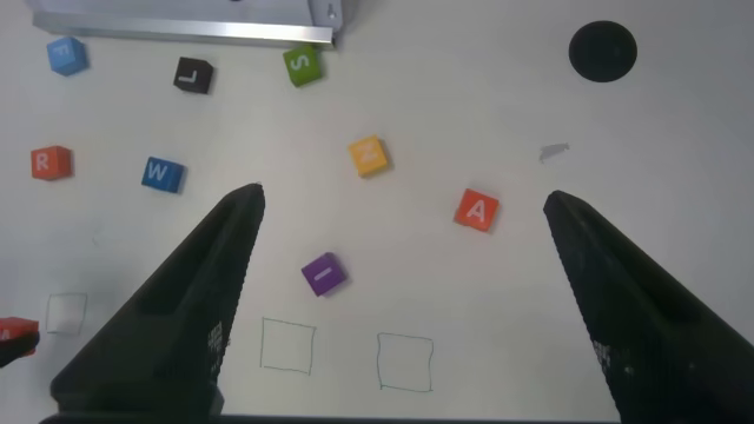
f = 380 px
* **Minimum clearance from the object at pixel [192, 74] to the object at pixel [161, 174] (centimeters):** 7 cm
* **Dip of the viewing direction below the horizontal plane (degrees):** 82°
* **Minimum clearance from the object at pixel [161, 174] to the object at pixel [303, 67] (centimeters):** 14 cm
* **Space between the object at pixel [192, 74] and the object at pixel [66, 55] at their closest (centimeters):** 11 cm
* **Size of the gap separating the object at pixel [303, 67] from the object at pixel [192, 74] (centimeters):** 8 cm
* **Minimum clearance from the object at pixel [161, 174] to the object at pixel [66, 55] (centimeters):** 14 cm
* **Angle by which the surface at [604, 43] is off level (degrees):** 0°
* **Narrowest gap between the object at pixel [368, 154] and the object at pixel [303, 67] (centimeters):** 8 cm
